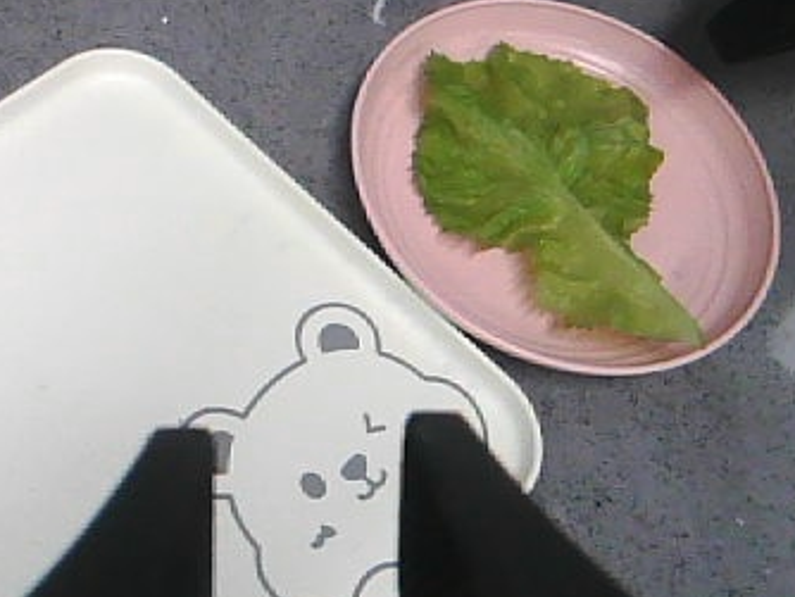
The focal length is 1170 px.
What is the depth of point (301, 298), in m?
0.478
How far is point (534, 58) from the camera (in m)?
0.555
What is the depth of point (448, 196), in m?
0.513
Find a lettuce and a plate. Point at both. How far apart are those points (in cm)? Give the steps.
Lettuce: at (536, 158), depth ≈ 51.6 cm
Plate: at (712, 229), depth ≈ 53.4 cm
Difference in the image plane ≈ 8.9 cm
Depth difference = 53.4 - 51.6 = 1.8 cm
Distance = √(difference in the image plane² + depth difference²) = √(8.9² + 1.8²) = 9.1 cm
